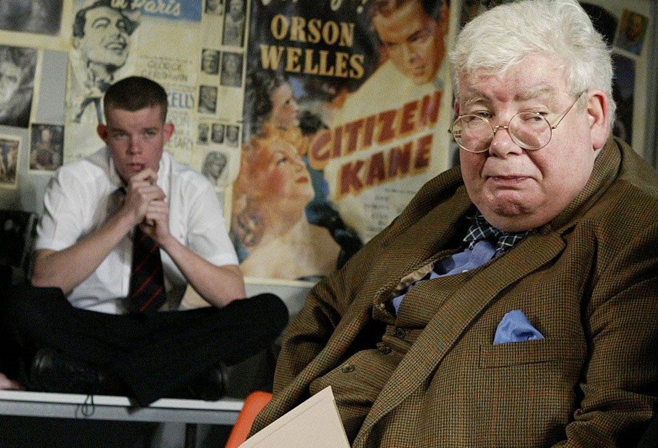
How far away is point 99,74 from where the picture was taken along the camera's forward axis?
407cm

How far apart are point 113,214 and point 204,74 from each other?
572 mm

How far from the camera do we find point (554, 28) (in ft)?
6.87

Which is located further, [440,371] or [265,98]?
[265,98]

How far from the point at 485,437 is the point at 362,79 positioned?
2.56 m

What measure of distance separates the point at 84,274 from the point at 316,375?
65.2 inches

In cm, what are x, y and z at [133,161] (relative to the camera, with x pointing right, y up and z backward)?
(-59, 19, -384)

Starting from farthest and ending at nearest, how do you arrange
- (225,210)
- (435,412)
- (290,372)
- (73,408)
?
1. (225,210)
2. (73,408)
3. (290,372)
4. (435,412)

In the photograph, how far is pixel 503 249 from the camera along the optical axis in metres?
2.15

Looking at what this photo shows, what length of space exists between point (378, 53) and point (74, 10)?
1.02 m

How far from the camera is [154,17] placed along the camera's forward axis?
4.11 metres

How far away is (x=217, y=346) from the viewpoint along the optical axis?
3668mm

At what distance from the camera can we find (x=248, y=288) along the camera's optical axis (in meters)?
4.17

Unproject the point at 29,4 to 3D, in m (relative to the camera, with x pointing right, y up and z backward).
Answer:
(-0.94, 0.69, -4.01)

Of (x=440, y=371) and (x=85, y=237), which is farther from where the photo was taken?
(x=85, y=237)

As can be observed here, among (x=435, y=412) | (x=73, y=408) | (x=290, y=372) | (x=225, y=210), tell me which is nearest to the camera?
(x=435, y=412)

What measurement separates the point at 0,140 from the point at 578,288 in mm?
2519

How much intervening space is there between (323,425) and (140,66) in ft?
8.39

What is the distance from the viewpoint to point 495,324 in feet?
6.43

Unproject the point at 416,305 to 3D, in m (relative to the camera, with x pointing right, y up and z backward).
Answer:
(0.15, -0.14, -2.11)

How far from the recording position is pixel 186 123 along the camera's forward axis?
163 inches

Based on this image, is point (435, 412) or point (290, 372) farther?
point (290, 372)

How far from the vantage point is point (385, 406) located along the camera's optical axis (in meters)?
1.95
